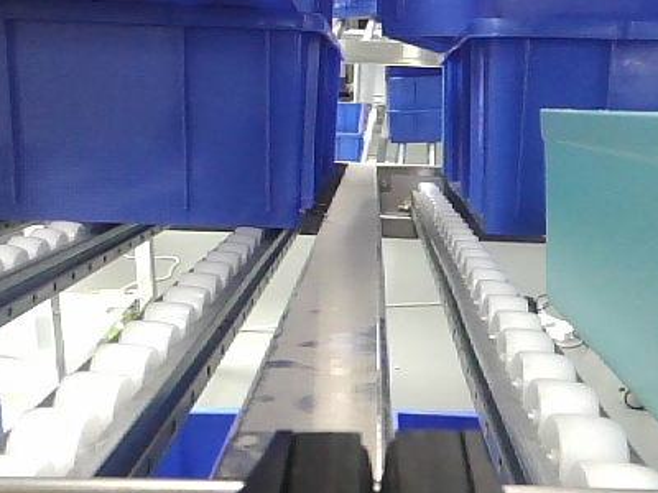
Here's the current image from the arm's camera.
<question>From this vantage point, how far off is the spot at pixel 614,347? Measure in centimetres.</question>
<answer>Somewhere near 35.3 cm.</answer>
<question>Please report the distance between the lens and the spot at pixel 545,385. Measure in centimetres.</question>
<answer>It's 33.4 cm away.</answer>
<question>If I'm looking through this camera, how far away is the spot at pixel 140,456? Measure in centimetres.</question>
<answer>32.6 cm or so.</answer>
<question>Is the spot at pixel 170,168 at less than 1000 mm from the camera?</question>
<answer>yes</answer>
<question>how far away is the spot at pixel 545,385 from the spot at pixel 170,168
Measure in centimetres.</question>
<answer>I get 39.2 cm.</answer>
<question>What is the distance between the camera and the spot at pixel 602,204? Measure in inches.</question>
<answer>I'd estimate 14.5 in.</answer>
